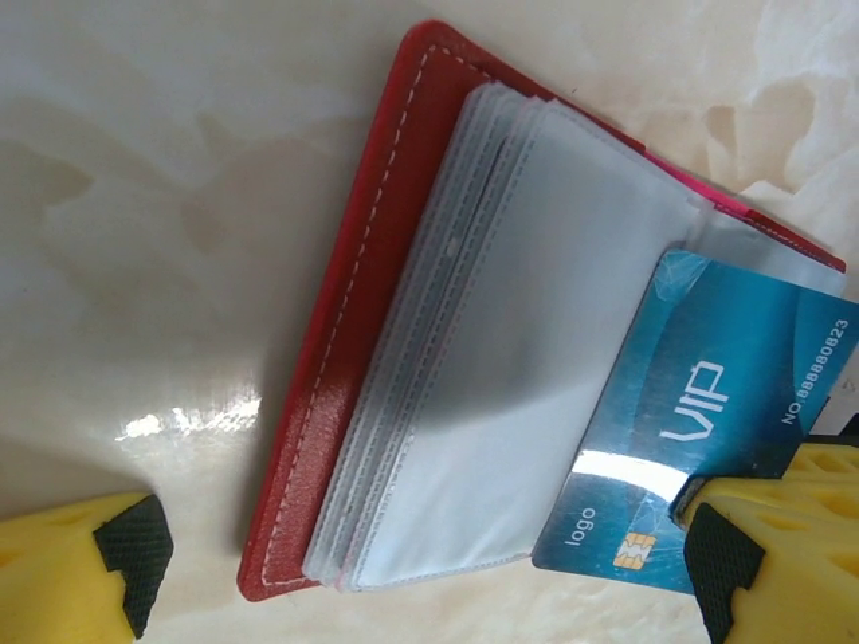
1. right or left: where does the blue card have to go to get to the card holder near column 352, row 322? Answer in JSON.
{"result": "left"}
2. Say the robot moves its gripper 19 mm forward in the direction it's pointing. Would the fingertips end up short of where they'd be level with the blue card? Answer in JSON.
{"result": true}
